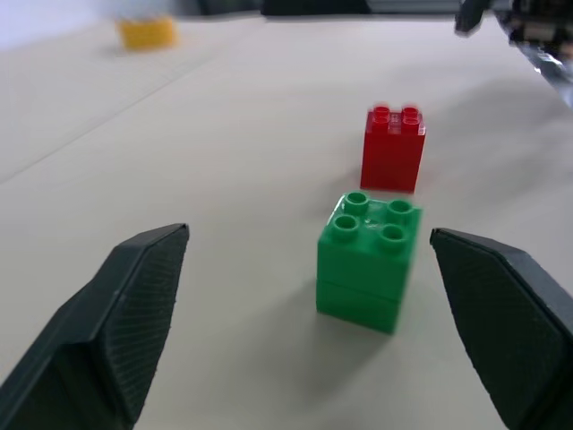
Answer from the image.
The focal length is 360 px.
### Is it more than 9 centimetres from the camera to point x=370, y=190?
Yes.

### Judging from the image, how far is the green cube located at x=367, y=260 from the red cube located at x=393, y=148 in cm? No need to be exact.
About 10 centimetres.

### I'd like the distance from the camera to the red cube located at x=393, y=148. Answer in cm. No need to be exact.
About 20 centimetres.

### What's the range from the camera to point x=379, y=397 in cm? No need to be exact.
About 11 centimetres.

